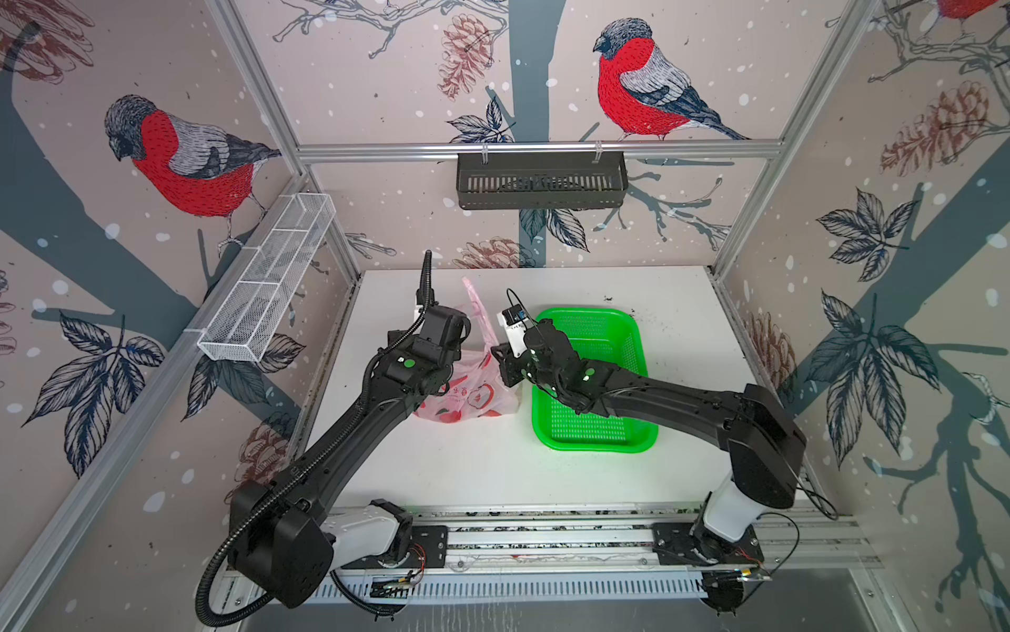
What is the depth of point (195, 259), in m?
0.70
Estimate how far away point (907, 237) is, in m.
0.65
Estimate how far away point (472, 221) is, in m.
1.15
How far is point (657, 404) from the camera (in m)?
0.53
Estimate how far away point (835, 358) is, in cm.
80.7
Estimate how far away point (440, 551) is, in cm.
73.6
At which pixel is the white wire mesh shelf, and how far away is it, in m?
(266, 275), 0.810 m
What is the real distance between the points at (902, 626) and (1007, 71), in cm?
89.4
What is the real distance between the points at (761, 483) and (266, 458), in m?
0.95
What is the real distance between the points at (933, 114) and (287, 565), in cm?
108.1
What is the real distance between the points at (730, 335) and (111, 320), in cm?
131.1
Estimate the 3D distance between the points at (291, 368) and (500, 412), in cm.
53.8
